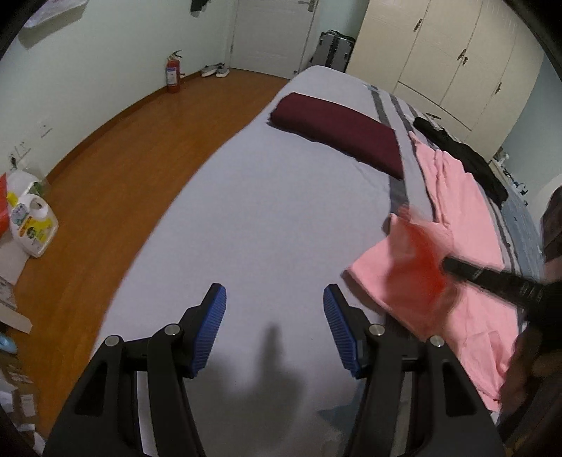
<question>how far the spot at pixel (149,139) from the folded maroon garment at (337,134)
Measure in centimetres. A rough figure will do.</question>
<answer>117cm</answer>
<question>Depth check: which is nearer the camera, the spot at pixel (416,315) or the spot at pixel (336,50)?</question>
<answer>the spot at pixel (416,315)</answer>
